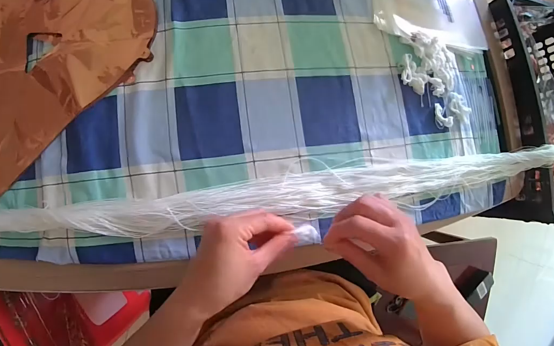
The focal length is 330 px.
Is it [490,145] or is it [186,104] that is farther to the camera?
[490,145]

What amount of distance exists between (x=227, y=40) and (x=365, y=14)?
0.20m

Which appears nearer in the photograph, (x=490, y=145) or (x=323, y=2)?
(x=323, y=2)

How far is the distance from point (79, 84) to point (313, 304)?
40.4 centimetres

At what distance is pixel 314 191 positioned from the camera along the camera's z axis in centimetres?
39.1

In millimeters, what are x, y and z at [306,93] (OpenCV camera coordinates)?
(37, -98, 400)

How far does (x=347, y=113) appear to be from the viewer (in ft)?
1.35

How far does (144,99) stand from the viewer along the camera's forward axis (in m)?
0.36

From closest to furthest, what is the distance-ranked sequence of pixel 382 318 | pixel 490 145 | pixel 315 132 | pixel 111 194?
pixel 111 194 → pixel 315 132 → pixel 490 145 → pixel 382 318

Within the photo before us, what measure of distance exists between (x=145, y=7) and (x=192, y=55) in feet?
0.30

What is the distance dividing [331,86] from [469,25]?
30.0cm

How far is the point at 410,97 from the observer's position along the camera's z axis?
43.0 cm

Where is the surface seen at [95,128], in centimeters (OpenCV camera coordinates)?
(-21.6, -5.3, 34.9)

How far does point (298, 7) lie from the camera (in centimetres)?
40.5

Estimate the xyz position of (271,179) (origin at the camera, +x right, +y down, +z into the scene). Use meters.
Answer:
(-0.006, 0.008, 0.384)

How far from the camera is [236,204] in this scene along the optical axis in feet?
1.21

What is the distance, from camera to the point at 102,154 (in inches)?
13.76

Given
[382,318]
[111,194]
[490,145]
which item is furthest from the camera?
[382,318]

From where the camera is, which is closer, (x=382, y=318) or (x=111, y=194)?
(x=111, y=194)

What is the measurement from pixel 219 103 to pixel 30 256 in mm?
314

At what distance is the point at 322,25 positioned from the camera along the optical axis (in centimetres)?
40.9

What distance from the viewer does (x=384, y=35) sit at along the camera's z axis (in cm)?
43.1

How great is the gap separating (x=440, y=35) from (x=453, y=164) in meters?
0.20
